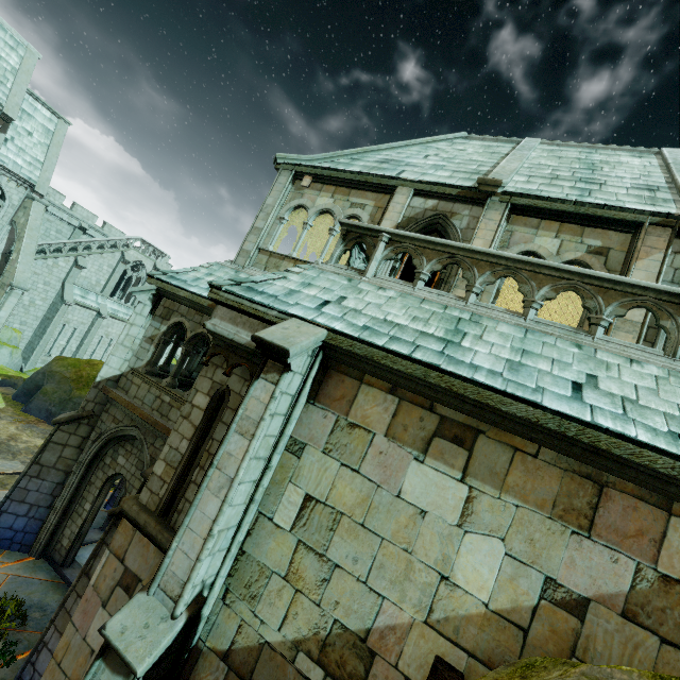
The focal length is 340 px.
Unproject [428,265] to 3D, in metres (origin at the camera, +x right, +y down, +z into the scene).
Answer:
(1.72, -1.45, 6.60)

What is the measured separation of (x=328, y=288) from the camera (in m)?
6.59

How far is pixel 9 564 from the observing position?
888 cm

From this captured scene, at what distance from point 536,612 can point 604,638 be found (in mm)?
653

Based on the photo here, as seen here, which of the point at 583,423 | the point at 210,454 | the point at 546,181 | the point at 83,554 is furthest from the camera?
the point at 83,554

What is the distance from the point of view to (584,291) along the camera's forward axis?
221 inches

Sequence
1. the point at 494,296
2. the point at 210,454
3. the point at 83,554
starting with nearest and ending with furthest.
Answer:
the point at 210,454
the point at 494,296
the point at 83,554

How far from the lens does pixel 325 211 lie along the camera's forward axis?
10.9 metres

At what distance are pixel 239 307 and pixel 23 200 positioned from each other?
96.7ft

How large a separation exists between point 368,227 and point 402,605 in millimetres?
6442

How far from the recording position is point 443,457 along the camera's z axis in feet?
15.5

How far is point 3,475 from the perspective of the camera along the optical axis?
41.1ft

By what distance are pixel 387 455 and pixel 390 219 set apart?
7.04 metres

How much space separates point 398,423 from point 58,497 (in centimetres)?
1046

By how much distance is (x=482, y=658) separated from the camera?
3984 millimetres

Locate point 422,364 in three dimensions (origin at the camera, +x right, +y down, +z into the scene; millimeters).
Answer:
(1168, 354, 4824)

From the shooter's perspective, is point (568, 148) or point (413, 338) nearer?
point (413, 338)

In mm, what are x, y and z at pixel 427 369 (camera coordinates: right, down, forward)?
(1242, 414, 4816)

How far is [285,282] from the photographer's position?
22.4 ft

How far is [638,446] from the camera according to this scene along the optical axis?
150 inches

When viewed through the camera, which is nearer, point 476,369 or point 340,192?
point 476,369

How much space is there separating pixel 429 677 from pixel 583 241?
8828mm

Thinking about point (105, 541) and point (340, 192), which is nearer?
point (105, 541)
